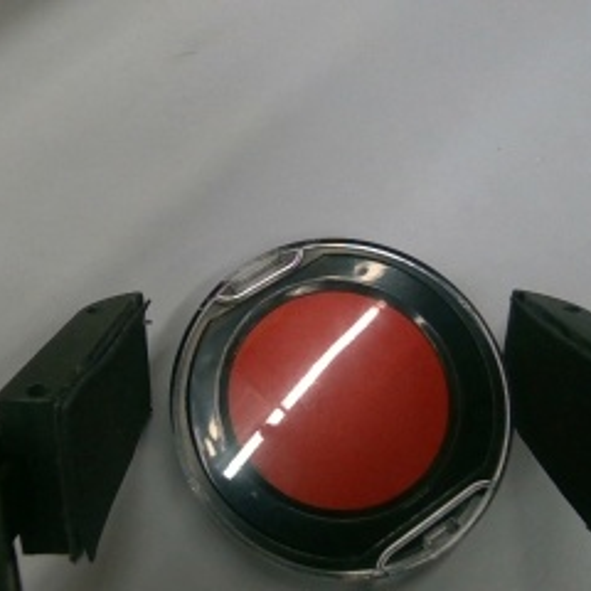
**Tell me the distance from the viewpoint to the round red-centred disc.**
9.6 cm

**Ignore everything else; how wide is the round red-centred disc?**
4.0 cm

